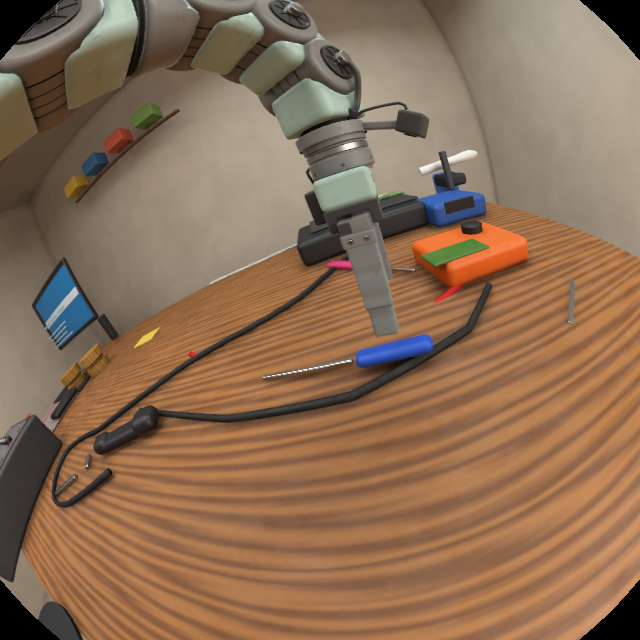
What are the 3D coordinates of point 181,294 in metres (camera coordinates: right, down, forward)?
(-1.252, -0.230, 1.998)

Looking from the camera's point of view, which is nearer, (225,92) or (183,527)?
(183,527)

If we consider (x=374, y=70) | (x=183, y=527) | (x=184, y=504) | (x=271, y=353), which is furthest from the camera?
(x=374, y=70)

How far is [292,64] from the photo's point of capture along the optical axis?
0.402 feet

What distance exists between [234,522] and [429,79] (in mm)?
2534

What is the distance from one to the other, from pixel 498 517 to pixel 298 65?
413mm

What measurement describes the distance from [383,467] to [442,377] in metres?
0.134

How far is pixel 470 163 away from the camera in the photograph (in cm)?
153.7

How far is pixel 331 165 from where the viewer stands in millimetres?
187

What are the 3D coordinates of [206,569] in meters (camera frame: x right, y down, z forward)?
(-0.126, 0.278, 0.154)

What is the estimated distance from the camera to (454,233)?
1.602 ft

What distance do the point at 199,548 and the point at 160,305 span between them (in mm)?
2347

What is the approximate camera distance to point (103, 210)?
58.66 inches

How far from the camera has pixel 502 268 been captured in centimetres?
39.1

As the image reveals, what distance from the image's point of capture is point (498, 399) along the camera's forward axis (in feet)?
0.717

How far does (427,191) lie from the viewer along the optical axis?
1681 millimetres

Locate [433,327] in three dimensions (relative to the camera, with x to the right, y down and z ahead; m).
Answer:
(0.177, 0.012, 0.359)

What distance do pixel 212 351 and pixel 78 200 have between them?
2.246m

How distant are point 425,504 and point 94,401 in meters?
1.070

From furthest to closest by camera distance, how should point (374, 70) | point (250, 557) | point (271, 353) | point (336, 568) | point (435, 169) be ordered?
1. point (374, 70)
2. point (435, 169)
3. point (271, 353)
4. point (250, 557)
5. point (336, 568)

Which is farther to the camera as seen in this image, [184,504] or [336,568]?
[184,504]

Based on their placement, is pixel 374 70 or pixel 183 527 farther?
pixel 374 70

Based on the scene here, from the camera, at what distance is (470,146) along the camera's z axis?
1.456 meters
